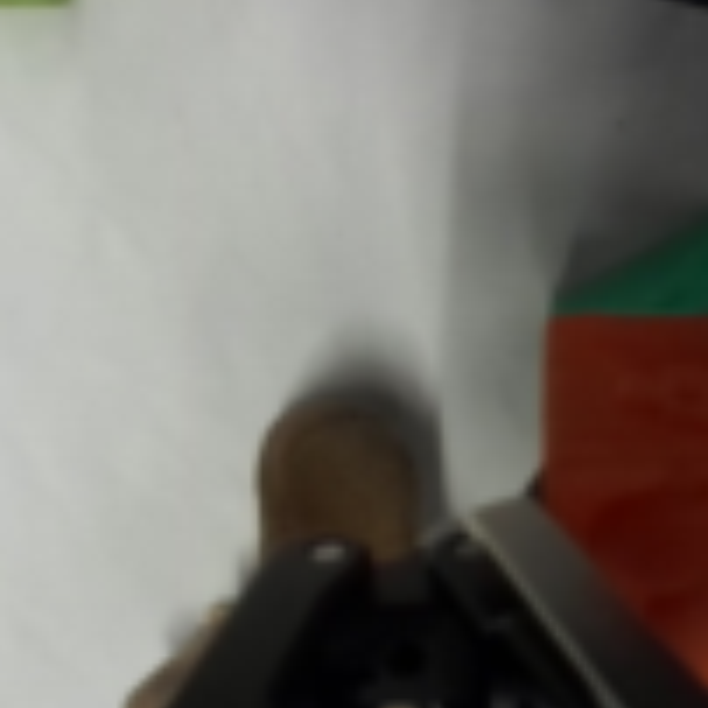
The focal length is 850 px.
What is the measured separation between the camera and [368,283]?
224mm

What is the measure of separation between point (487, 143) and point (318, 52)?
0.148ft

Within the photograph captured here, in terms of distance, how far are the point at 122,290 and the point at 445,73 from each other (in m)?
0.102

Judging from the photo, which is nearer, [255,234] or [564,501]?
[564,501]

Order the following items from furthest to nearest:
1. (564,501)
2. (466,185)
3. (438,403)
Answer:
(438,403)
(466,185)
(564,501)

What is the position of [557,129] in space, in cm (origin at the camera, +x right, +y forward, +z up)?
(4.9, 20.0, 5.5)

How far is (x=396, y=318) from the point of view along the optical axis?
22.5cm

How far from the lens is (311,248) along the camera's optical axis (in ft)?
0.734

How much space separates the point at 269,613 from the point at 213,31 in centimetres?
15.6

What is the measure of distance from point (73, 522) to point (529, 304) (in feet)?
0.488

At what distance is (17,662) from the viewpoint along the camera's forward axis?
0.949 feet

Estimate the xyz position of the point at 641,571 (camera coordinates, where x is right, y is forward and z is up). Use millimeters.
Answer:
(41, 117, -32)

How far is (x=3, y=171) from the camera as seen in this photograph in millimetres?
236

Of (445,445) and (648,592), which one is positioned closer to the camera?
(648,592)

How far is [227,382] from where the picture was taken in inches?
9.51

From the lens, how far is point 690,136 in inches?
7.62

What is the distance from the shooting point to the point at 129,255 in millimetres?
236

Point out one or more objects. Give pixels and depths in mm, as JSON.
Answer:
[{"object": "green cube", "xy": [704, 269], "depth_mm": 172}]
